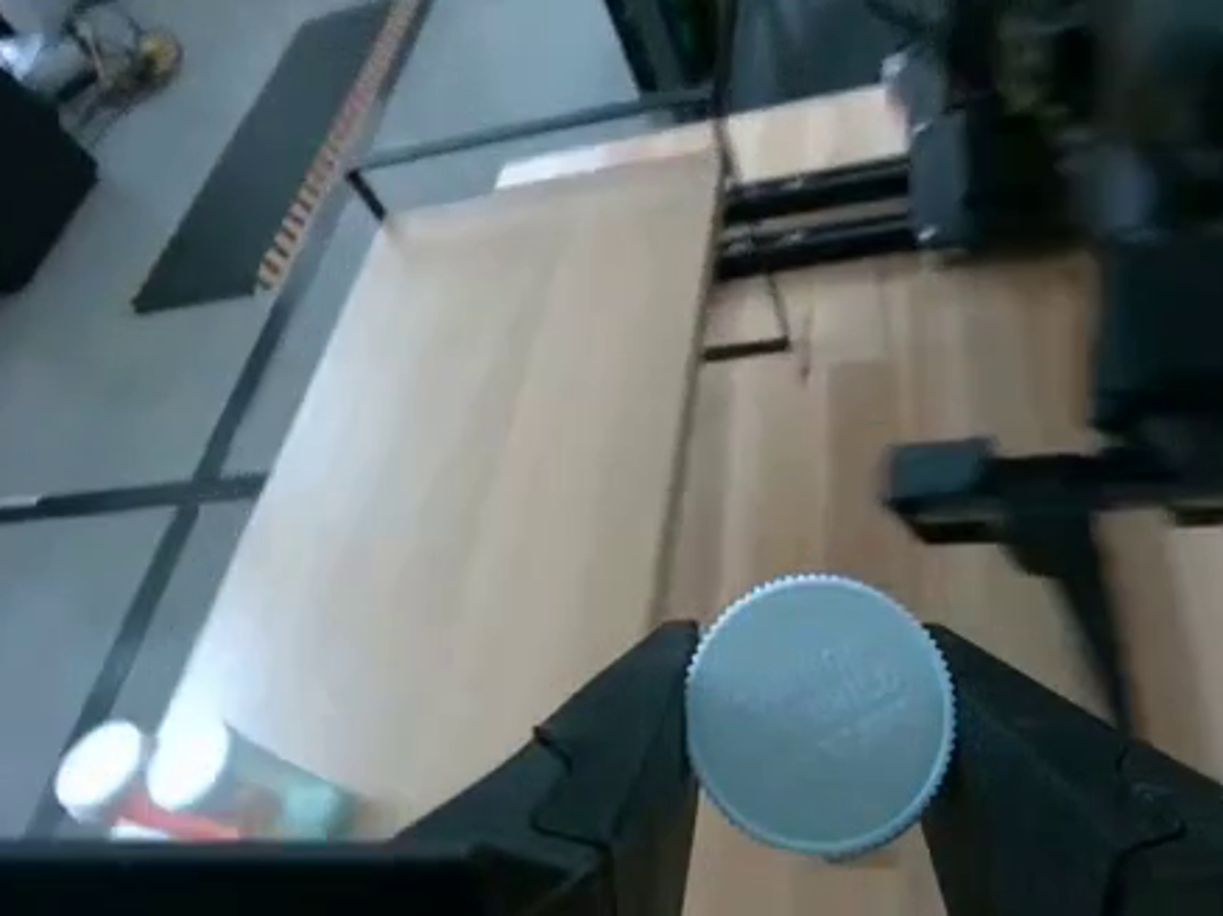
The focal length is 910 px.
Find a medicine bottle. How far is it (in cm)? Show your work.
Position in the image: (819, 710)
Opposite edges: (820, 573), (820, 855)
Size in the image = 855 − 573 = 282 px
True size ≈ 2.6 cm
Distance = focal length × true size ÷ size in the image = 910 × 2.6 ÷ 282 = 8.4 cm
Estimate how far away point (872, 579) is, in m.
0.460
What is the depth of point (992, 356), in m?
0.517
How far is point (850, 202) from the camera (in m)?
0.603
